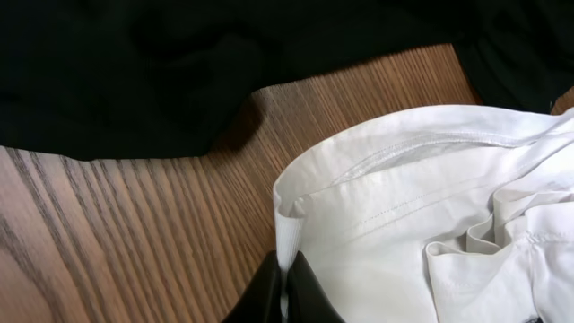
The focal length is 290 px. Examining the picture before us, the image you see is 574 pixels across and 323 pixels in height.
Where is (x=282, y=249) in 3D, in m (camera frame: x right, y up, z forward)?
(-0.002, -0.026, 0.087)

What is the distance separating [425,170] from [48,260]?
223 millimetres

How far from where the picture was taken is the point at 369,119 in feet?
0.600

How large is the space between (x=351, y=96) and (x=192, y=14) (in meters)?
0.104

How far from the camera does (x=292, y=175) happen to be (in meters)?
0.171

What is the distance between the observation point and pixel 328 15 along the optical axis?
172 millimetres

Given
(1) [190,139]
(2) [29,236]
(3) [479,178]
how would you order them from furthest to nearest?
(3) [479,178]
(2) [29,236]
(1) [190,139]

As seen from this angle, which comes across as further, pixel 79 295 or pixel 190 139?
pixel 79 295

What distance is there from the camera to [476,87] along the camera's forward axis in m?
0.189

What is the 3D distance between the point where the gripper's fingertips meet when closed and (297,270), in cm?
1.9

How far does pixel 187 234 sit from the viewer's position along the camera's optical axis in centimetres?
16.8

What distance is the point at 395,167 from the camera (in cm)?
17.6

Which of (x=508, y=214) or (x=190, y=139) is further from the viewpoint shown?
(x=508, y=214)

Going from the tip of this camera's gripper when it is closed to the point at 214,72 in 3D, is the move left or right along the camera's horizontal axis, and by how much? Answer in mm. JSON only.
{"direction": "left", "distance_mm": 29}

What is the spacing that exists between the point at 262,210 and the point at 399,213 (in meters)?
0.082

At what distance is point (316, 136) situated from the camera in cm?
17.8

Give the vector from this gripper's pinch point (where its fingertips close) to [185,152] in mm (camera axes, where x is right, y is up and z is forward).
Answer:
(-48, 38, 44)

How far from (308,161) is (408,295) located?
10.0 cm

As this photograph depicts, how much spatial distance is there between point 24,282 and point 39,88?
0.110 m

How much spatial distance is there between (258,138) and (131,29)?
0.088 metres

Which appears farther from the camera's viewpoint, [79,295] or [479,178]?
[479,178]

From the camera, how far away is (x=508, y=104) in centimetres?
18.5

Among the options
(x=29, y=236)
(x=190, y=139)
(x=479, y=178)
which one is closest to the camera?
(x=190, y=139)

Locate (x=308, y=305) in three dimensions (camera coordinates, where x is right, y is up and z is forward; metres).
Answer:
(0.004, -0.030, 0.061)

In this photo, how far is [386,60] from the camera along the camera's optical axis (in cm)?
18.5

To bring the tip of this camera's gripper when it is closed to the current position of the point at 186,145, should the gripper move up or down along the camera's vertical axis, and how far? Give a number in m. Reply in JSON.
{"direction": "up", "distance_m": 0.041}

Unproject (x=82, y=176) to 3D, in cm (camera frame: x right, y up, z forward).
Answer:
(-11.5, -0.8, 16.1)
